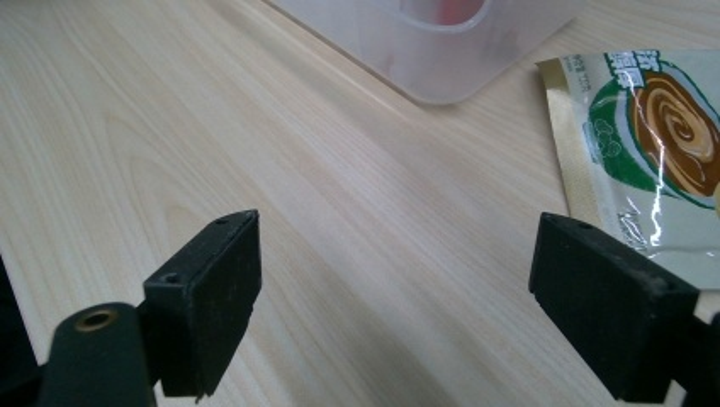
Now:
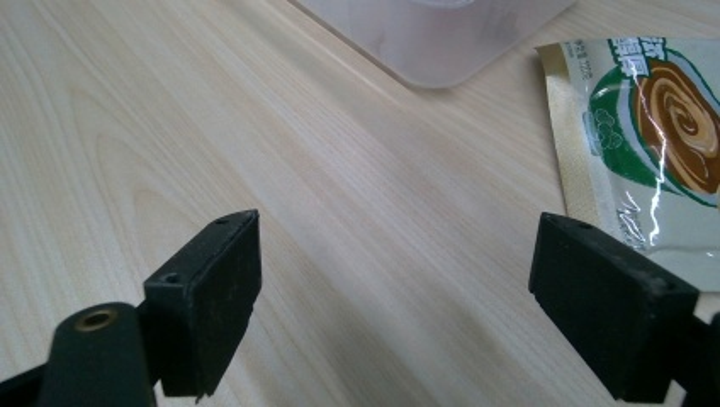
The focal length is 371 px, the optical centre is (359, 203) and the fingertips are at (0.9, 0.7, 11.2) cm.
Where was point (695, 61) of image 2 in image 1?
[689, 72]
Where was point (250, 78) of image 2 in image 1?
[268, 100]
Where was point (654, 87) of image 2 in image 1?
[650, 97]
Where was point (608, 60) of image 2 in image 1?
[605, 73]
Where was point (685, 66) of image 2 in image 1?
[679, 77]
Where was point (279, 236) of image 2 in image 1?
[298, 245]
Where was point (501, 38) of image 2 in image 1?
[503, 55]
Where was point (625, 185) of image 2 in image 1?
[626, 191]
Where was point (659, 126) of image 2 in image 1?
[656, 134]
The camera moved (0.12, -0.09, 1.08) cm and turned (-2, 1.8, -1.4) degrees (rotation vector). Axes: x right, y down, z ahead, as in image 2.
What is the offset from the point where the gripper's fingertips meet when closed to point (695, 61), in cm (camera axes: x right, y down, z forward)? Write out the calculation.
Same point in image 1: (689, 72)
Lens distortion: small
Without the rotation = (689, 72) rotated by (2, -1.8, 1.4) degrees = (676, 69)
Shift in x = 676 − 695 = -19 px
Pixels from centre = 676 − 359 = 317 px
Depth = (focal length × move right − pixels from centre × move ahead) ÷ shift = (371 × 0.12 − 317 × 1.08) ÷ (-19) = (44.52 − 342.36) ÷ (-19) = -297.84 ÷ (-19) = 15.7 cm
Right of the camera = (x − centre x) × depth ÷ focal length = (695 − 359) × 15.7 ÷ 371 = 14.2 cm
Down from the camera = (y − centre y) × depth ÷ focal length = (61 − 203) × 15.7 ÷ 371 = -6.0 cm
From the fingertips = (right, down, depth) − fingertips = (14.2, -6.0, 15.7) − (0.9, 0.7, 11.2) = (13.3, -6.7, 4.5) cm
Is that point where the fingertips would close? no
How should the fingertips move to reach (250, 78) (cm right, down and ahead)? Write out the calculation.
Same point in image 1: (268, 100)
Lens distortion: small
Without the rotation = (268, 100) rotated by (2, -1.8, 1.4) degrees = (257, 83)
Shift in x = 257 − 250 = 7 px, too small to triangulate
Estimated depth ≈ 19.0 cm
Right of the camera = (x − centre x) × depth ÷ focal length = (250 − 359) × 19.0 ÷ 371 = -5.6 cm
Down from the camera = (y − centre y) × depth ÷ focal length = (78 − 203) × 19.0 ÷ 371 = -6.4 cm
From the fingertips = (right, down, depth) − fingertips = (-5.6, -6.4, 19.0) − (0.9, 0.7, 11.2) = (-6.5, -7.1, 7.8) cm
Is that point where the fingertips would close? no
